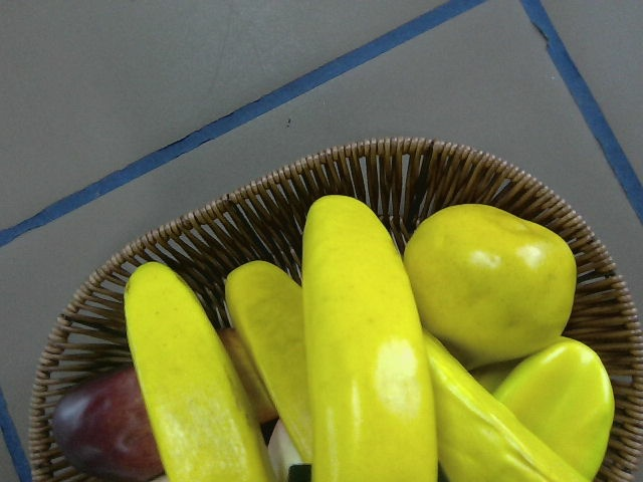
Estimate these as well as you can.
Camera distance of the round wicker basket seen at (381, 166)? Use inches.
About 9.6 inches
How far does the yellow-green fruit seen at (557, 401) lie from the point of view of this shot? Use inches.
About 7.6 inches
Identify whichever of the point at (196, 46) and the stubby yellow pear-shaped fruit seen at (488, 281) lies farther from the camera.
The point at (196, 46)
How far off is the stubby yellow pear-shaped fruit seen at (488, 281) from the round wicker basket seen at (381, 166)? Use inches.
About 3.4 inches
